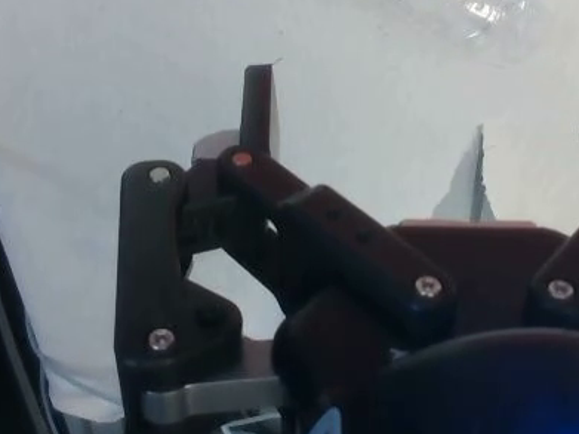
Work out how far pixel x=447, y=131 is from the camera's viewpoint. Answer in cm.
approx. 64 cm
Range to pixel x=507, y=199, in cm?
approx. 67 cm
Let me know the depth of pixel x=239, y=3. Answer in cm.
approx. 58 cm
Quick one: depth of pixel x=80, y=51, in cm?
approx. 61 cm
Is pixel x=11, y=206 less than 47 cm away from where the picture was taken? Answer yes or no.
no
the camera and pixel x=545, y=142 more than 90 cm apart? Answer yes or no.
no
